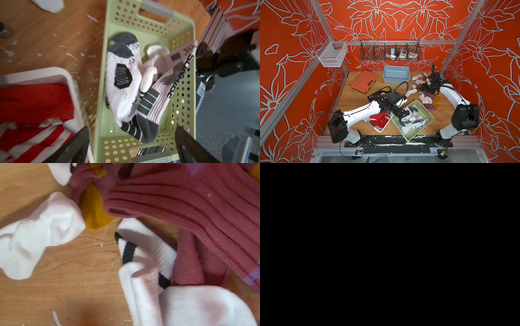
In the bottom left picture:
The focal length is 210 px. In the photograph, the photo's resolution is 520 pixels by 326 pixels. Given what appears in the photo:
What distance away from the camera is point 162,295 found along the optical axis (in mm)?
207

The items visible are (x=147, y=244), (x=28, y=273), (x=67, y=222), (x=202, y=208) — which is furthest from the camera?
(x=28, y=273)

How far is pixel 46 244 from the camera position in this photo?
20.4 centimetres

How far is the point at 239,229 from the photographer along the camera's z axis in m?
0.186

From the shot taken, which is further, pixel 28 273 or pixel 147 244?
pixel 28 273

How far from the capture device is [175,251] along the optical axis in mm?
209

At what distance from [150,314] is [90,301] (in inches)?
3.21

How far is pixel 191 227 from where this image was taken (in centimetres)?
16.2

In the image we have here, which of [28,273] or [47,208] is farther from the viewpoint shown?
[28,273]

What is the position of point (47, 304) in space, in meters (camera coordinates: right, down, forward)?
(-0.102, 0.068, 0.239)

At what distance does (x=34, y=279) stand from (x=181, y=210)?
184 millimetres

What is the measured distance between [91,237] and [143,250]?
0.204 feet

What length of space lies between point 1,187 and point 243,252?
0.874 feet

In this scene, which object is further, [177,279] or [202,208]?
[177,279]

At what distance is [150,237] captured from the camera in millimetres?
210

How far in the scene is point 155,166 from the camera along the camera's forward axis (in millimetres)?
165

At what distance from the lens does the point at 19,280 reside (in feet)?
0.773

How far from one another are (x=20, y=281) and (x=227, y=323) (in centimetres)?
22.4

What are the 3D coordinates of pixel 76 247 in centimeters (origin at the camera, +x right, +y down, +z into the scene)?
(-6.3, 0.3, 22.9)

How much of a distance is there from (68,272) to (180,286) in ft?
0.394

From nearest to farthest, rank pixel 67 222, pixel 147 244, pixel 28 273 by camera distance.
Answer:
1. pixel 67 222
2. pixel 147 244
3. pixel 28 273

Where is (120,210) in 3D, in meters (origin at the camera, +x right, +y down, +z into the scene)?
(-0.010, -0.029, 0.186)

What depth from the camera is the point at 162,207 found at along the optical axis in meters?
0.155
